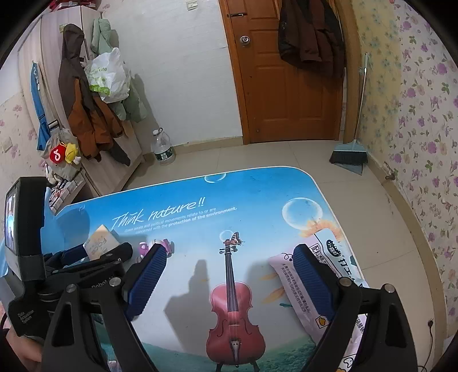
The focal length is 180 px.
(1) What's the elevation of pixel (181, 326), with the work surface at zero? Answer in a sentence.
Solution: Measured up from the work surface, pixel (181, 326) is at 0.0cm.
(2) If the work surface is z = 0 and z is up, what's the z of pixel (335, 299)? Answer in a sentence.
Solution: Measured up from the work surface, pixel (335, 299) is at 7.5cm.
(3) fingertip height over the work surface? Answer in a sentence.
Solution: The tool tip's height over the work surface is 4.2cm.
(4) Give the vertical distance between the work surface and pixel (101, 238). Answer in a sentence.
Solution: Relative to the work surface, the height of pixel (101, 238) is 2.3cm.
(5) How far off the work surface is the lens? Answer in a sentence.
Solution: The lens's height over the work surface is 15.3cm.
